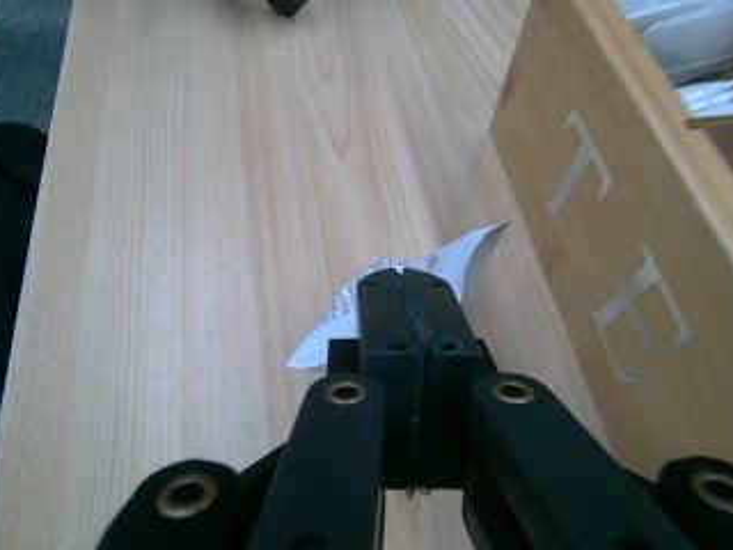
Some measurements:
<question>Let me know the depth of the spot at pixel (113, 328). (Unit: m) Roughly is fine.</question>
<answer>0.17 m</answer>
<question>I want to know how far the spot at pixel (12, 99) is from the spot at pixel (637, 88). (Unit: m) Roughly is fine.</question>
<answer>1.33 m</answer>
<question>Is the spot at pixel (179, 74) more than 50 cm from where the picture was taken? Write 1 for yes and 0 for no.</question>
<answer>0</answer>
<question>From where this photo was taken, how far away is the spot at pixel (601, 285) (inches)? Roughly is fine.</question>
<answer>6 in</answer>
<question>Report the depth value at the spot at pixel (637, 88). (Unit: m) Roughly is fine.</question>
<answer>0.13 m</answer>
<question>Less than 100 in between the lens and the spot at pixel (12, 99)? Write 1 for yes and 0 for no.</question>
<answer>1</answer>
